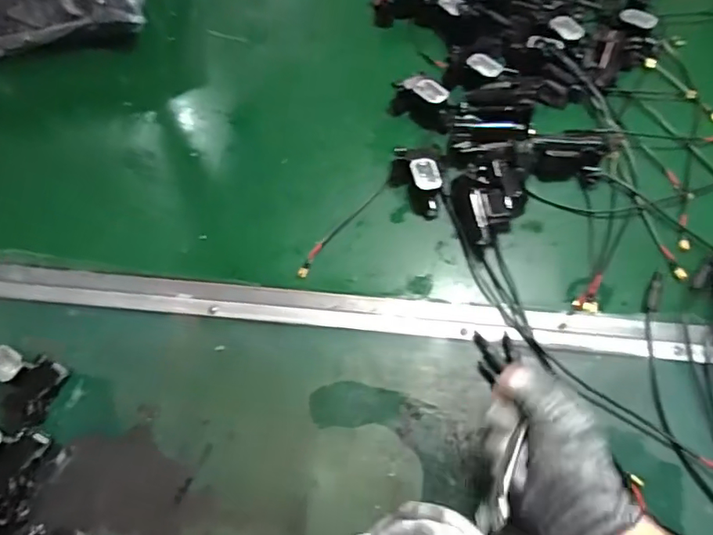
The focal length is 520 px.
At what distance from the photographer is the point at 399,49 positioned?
72.7 centimetres

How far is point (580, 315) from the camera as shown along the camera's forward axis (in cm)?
51.8

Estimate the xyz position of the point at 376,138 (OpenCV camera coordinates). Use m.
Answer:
(0.024, -0.160, 0.647)

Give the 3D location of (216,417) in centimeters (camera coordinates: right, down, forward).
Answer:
(-13.3, 14.2, 49.3)

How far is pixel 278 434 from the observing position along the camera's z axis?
48.2 cm

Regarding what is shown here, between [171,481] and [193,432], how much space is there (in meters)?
0.044

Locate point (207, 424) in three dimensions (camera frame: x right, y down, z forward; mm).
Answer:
(-141, 148, 490)

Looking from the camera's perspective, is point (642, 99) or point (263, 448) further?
point (642, 99)

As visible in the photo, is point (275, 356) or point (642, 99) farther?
point (642, 99)

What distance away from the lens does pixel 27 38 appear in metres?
0.734

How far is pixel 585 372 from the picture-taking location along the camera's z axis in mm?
481

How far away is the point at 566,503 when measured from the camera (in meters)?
0.331

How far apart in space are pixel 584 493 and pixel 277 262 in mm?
370

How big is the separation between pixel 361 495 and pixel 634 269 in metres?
0.359

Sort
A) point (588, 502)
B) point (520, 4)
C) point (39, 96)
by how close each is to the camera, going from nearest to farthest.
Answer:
point (588, 502), point (520, 4), point (39, 96)

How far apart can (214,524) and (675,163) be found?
0.616 meters

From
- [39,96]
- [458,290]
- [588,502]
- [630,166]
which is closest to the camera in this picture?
[588,502]

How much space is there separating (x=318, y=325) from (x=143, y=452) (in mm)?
202

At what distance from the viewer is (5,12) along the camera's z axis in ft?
2.360

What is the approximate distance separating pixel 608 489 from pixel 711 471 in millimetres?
182

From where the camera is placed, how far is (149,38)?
0.808m

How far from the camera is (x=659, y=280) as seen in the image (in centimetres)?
52.6

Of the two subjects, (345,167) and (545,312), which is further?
(345,167)
